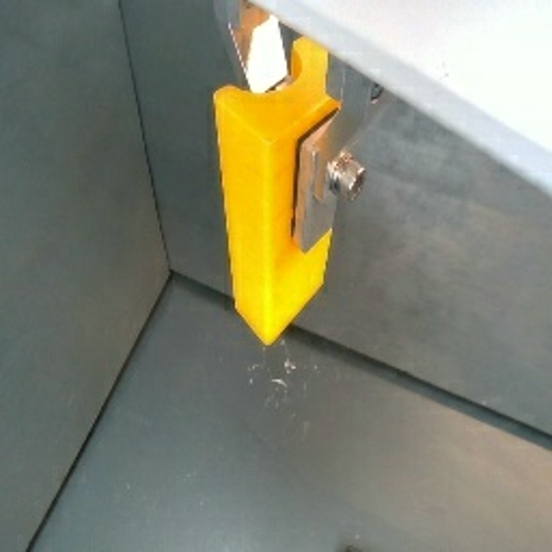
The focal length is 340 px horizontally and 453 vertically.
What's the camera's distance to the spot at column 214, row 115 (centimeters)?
31.6
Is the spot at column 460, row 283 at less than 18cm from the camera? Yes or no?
no
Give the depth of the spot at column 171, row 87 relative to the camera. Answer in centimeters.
32.4
